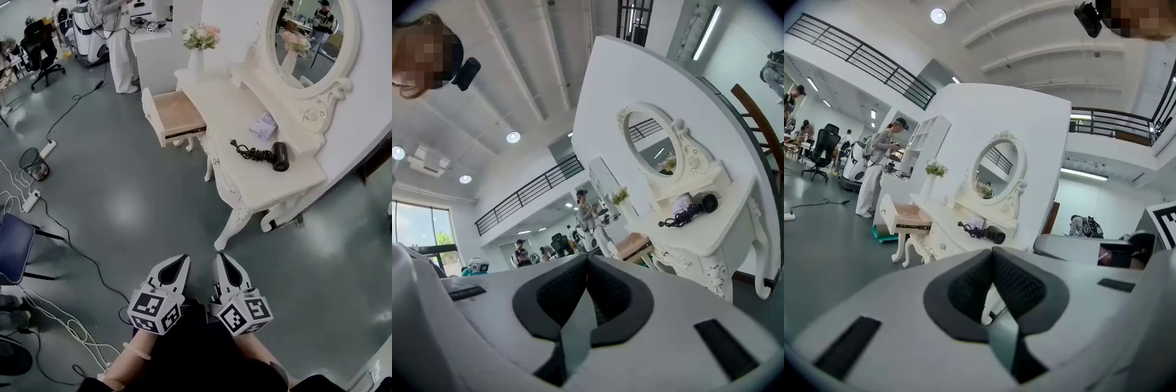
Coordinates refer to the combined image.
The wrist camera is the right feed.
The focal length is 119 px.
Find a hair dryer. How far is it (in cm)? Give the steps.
Location: (992, 235)
Edges: (958, 225), (1005, 237)
Span in pixels = sqrt((1005 - 958)**2 + (237 - 225)**2) = 49 px
Actual span ~ 25.3 cm
Depth = focal length * actual span / span in pixels = 119 * 25.3 / 49 = 61.4 cm
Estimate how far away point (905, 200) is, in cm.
152.9
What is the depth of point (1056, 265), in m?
0.071
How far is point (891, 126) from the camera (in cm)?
143.7
